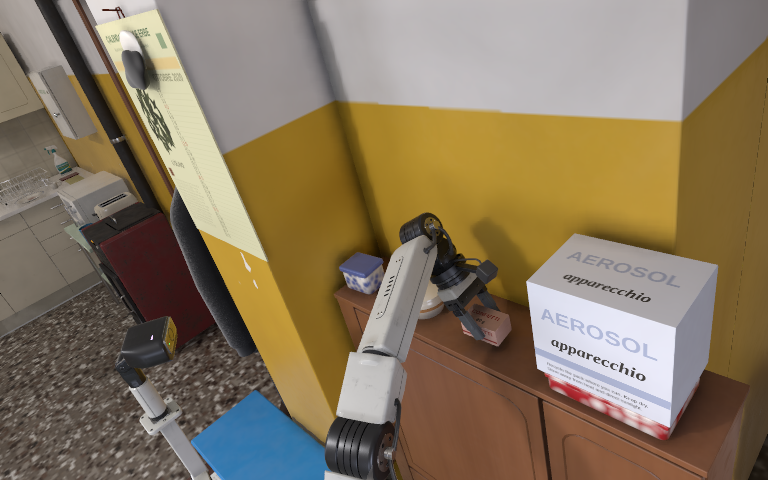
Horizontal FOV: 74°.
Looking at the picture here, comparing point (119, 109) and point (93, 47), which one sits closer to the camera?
point (93, 47)

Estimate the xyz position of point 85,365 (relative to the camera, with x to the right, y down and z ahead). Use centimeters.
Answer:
(-208.5, 87.7, 354.1)

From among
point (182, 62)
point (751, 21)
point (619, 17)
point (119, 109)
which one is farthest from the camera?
point (119, 109)

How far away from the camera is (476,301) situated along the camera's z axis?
0.977 meters

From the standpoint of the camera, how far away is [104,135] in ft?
11.353

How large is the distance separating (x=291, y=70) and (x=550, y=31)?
0.495m

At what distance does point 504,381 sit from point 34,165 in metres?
5.027

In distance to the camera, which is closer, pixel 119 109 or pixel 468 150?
pixel 468 150

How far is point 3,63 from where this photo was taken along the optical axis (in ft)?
12.988

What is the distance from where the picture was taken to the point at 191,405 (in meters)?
2.933

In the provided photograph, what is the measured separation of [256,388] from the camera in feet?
9.588

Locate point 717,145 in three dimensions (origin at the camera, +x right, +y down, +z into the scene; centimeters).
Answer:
(45.8, -13.0, 69.6)

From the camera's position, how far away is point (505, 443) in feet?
3.016

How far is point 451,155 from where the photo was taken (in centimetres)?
87.3

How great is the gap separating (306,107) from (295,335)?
485mm

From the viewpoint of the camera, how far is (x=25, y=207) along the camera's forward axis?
4011 mm

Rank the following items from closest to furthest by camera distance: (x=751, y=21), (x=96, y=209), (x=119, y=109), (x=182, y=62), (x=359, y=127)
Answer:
(x=751, y=21) < (x=182, y=62) < (x=359, y=127) < (x=119, y=109) < (x=96, y=209)

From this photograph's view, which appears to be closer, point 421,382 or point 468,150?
point 468,150

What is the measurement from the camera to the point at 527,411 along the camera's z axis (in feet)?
2.674

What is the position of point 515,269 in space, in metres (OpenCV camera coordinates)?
(0.235, 0.053, 0.906)

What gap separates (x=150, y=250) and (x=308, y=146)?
2503 mm

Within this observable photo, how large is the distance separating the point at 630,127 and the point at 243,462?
1308mm

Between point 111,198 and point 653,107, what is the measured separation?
366.4 centimetres
